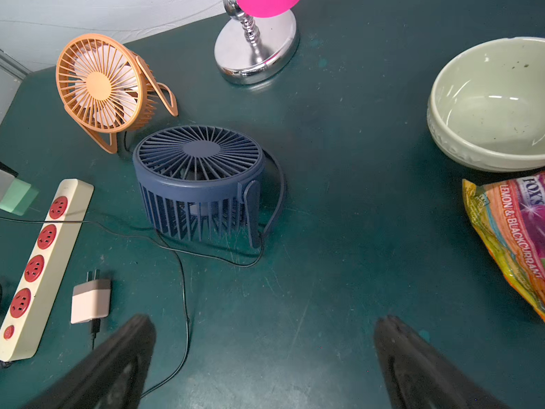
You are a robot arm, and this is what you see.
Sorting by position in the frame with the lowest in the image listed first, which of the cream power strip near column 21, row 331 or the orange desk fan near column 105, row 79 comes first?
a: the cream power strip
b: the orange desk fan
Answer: a
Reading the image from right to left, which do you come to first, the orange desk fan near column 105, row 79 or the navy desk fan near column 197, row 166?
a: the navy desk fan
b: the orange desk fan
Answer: a
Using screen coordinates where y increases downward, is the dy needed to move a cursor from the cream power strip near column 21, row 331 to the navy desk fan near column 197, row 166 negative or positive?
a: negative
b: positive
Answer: a
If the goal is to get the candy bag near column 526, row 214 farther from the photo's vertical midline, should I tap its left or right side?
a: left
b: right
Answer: a
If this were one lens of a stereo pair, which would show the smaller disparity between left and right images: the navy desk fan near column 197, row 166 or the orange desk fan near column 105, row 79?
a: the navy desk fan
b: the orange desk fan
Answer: b
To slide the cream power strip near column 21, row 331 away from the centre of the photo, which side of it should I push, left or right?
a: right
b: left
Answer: a
